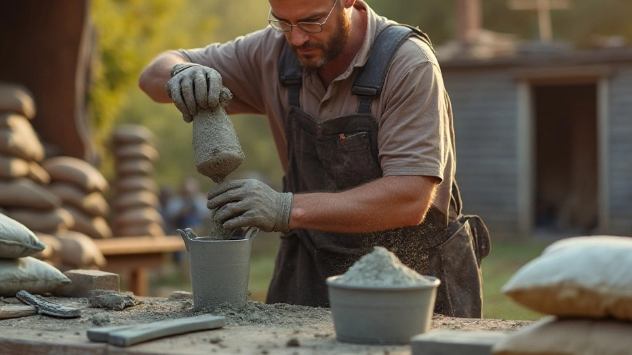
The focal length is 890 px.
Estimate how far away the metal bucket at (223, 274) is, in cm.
296.7
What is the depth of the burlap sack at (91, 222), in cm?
724.2
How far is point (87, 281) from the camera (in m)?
3.631
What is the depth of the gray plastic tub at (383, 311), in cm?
244.1
